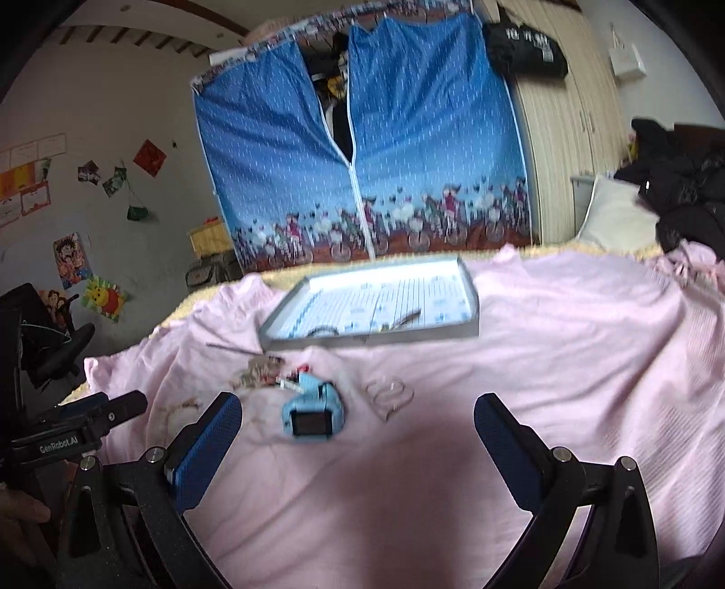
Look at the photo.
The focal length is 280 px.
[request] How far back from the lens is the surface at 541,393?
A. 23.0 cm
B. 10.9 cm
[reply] A
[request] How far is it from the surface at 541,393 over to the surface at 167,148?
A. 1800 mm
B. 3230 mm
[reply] B
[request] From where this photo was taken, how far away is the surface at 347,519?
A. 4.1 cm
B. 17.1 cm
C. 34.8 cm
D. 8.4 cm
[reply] B
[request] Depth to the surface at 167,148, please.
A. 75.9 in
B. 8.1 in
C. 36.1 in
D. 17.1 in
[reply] A
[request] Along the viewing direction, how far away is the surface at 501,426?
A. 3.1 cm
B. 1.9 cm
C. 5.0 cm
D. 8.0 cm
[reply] D
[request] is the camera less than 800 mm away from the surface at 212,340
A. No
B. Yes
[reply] B
